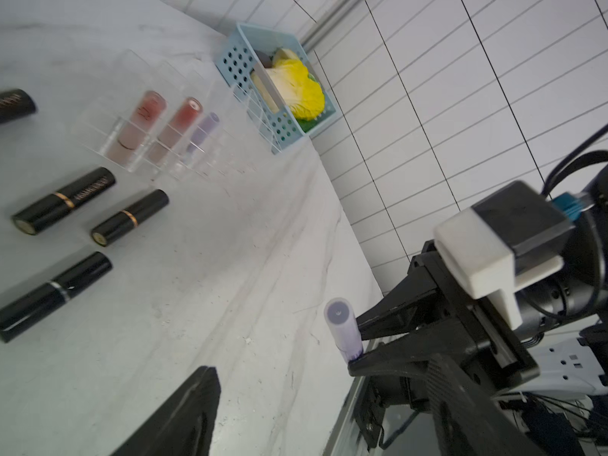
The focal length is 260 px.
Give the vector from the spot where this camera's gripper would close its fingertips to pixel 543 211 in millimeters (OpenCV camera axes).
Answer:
(101, -58, 13)

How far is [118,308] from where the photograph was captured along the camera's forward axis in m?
0.234

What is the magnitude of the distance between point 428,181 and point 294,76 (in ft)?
1.338

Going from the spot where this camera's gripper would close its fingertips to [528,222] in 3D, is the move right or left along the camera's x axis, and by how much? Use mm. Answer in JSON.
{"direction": "right", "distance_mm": 94}

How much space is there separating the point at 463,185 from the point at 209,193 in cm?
58.7

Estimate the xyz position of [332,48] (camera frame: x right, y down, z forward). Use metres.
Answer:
(0.080, -0.470, 0.716)

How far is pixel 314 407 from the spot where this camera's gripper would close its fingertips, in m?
0.350

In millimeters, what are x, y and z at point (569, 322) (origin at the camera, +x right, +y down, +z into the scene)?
(185, 61, 175)

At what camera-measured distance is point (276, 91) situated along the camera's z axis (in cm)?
46.1

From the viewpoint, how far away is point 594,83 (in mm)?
482

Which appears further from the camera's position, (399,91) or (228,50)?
(399,91)

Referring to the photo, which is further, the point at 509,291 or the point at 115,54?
the point at 115,54

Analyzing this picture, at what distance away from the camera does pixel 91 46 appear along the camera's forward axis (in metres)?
0.302

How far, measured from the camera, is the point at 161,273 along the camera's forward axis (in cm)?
27.5

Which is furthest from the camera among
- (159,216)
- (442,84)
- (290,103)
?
(442,84)

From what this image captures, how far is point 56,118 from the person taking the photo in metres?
0.249

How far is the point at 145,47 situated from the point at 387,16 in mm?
568

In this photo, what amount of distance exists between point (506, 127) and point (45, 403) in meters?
0.804

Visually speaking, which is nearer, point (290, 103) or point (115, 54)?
point (115, 54)

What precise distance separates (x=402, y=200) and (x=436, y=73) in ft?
0.960

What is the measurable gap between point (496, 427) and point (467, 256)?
0.215ft

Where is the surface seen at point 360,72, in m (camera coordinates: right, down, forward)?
(0.153, -0.394, 0.692)

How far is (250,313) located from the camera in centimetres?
34.9

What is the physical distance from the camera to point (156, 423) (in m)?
0.066

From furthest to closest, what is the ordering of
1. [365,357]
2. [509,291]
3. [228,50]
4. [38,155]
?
1. [228,50]
2. [38,155]
3. [365,357]
4. [509,291]

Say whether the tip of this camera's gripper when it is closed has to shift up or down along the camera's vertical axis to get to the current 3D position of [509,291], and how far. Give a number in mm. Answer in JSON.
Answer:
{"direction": "up", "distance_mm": 21}

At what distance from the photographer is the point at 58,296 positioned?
19.5cm
